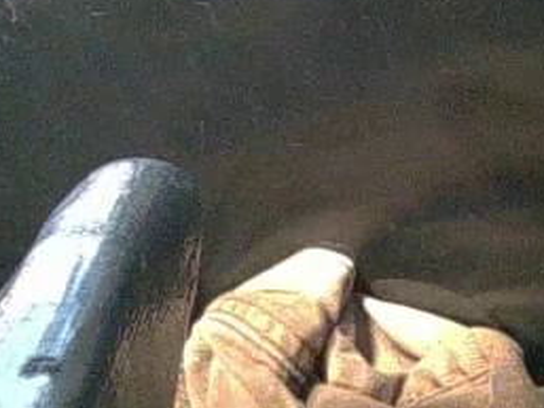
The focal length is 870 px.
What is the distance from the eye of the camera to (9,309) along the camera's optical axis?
72 millimetres

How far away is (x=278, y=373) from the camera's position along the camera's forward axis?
0.267 metres

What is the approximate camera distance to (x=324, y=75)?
206mm

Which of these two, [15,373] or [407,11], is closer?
[15,373]

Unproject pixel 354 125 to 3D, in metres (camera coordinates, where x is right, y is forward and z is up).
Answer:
(0.022, 0.224, 0.021)

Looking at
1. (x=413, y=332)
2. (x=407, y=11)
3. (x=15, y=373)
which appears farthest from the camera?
(x=413, y=332)

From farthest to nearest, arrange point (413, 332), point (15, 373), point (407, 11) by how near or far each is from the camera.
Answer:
point (413, 332)
point (407, 11)
point (15, 373)

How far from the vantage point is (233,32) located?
0.203m

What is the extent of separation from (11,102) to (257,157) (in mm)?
67

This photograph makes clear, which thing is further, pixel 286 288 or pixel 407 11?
pixel 286 288

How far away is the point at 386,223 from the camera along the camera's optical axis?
25.7cm

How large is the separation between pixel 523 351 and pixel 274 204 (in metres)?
0.085

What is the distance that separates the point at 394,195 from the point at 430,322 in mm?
46

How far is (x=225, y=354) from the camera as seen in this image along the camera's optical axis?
26.5 centimetres

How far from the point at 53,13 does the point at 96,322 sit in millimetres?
150

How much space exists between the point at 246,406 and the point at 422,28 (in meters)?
0.134

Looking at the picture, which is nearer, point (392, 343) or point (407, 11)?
point (407, 11)

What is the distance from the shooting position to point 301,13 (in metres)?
0.189

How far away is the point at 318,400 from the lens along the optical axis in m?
0.266

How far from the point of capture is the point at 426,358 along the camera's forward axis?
0.262 m

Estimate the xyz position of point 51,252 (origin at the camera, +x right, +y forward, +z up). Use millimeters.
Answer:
(-19, 77, -4)

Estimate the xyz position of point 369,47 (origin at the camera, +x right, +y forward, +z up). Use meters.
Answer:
(0.022, 0.190, 0.035)
